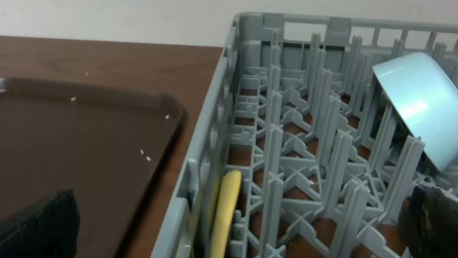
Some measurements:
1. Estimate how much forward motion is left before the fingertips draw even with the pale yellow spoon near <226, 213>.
Along the gripper's pointing direction, the pale yellow spoon near <226, 213> lies ahead of the fingertips by 13 cm.
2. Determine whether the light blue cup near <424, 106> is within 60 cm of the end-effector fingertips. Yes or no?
yes
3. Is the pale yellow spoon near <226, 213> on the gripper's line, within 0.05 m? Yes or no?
no
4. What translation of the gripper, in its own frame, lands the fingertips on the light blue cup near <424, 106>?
Measured from the fingertips in the tool frame, the light blue cup near <424, 106> lies 16 cm to the right, 5 cm down and 18 cm forward.
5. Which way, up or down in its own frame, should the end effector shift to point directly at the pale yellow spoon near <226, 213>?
For pointing at the pale yellow spoon near <226, 213>, the required vertical shift in the gripper's own frame is down.
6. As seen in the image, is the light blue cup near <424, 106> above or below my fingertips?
In the image, the light blue cup near <424, 106> is above the fingertips.
